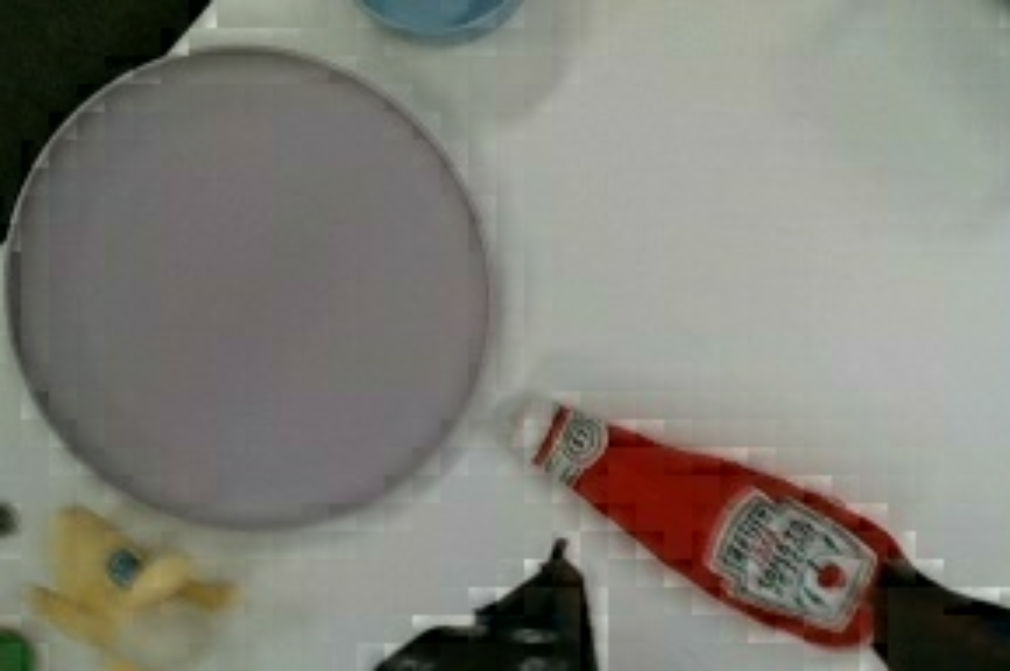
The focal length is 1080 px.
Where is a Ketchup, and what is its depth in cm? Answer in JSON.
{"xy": [753, 536], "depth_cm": 53.1}
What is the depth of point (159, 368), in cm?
55.0
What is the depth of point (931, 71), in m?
0.582
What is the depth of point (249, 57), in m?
0.518
